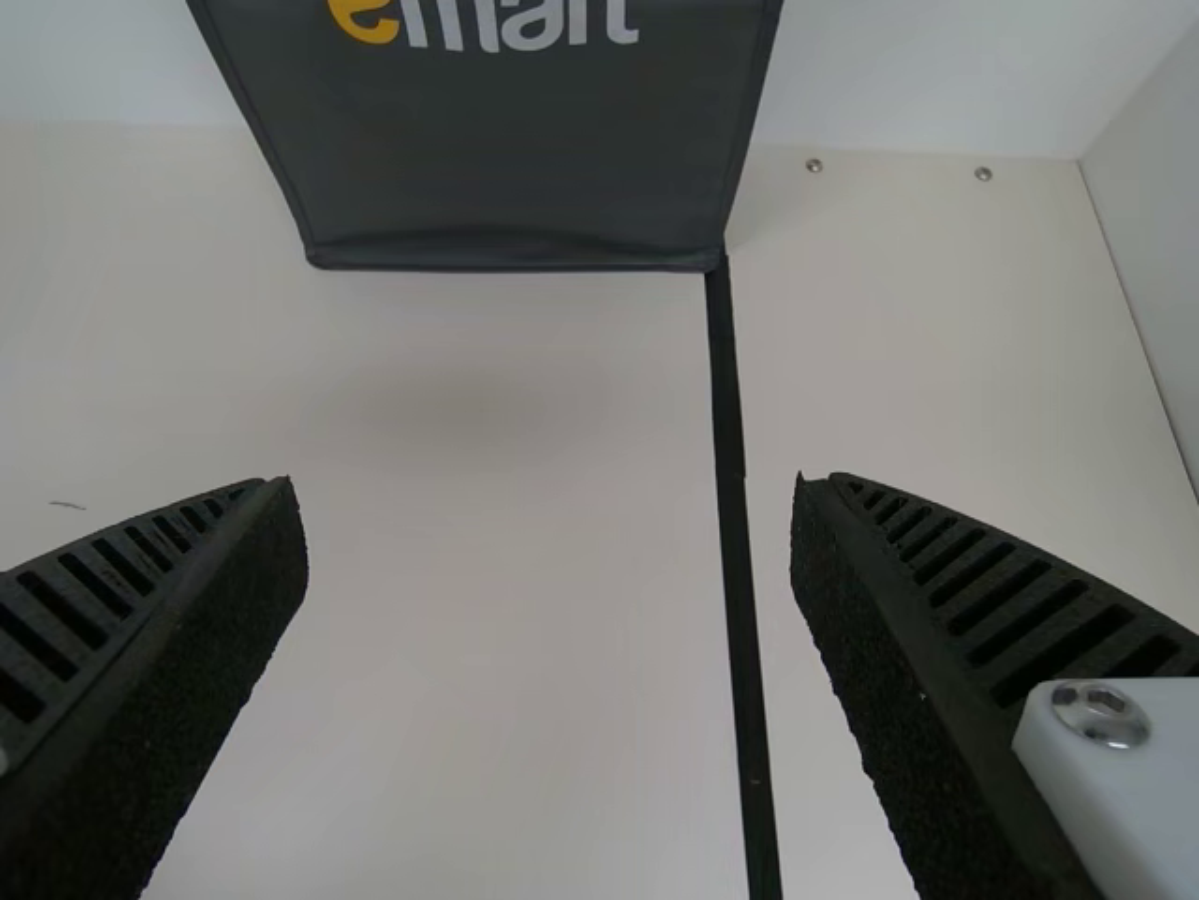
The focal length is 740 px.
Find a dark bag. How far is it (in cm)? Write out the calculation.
Position in the image: (480, 135)
Endpoints: (255, 135), (748, 135)
Span in the image = 748 - 255 = 493 px
Physical span ≈ 29.0 cm
Depth = focal length · physical span / span in the image = 740 · 29.0 / 493 = 43.5 cm
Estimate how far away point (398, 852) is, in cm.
37.4
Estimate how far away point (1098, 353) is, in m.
0.528
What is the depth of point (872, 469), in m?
0.479
